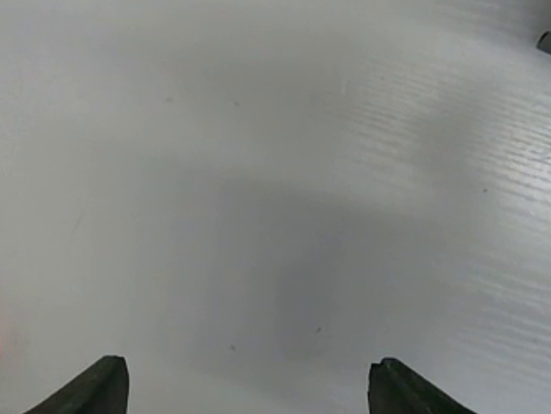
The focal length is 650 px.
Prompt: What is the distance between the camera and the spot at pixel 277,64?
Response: 270 mm, roughly.

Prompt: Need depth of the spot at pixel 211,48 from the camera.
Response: It's 277 mm away.

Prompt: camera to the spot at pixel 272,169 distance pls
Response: Maybe 275 mm.

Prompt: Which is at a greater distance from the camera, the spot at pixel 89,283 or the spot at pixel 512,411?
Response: My answer is the spot at pixel 89,283.

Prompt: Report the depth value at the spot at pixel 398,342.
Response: I'd say 268 mm.

